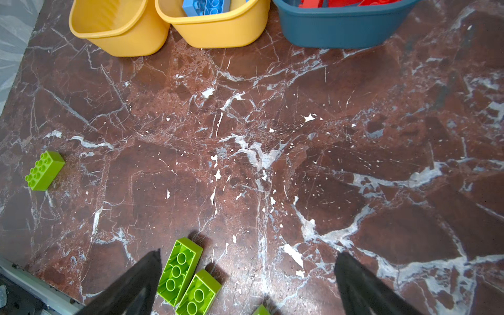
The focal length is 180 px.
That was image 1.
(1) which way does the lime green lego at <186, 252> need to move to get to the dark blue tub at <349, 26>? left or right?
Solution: right
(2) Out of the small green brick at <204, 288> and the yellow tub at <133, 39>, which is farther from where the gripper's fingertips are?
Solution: the yellow tub
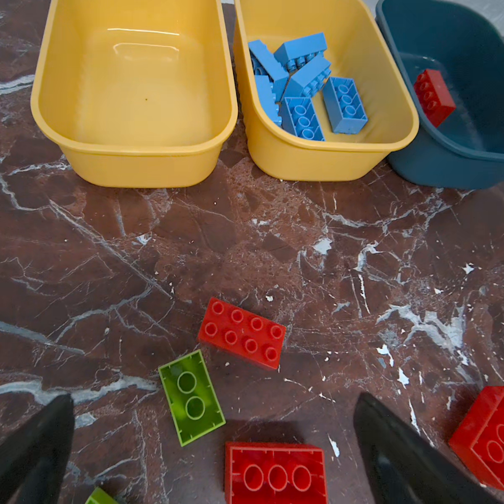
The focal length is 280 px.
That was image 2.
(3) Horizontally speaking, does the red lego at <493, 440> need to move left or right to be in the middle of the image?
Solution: left
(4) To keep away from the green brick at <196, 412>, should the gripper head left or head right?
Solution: right
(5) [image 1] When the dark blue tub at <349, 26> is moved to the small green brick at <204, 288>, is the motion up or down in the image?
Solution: down
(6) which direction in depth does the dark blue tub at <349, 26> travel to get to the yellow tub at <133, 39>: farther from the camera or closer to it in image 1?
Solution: farther
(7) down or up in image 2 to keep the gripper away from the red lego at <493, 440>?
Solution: up
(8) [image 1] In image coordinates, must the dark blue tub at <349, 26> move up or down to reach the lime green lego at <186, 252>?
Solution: down
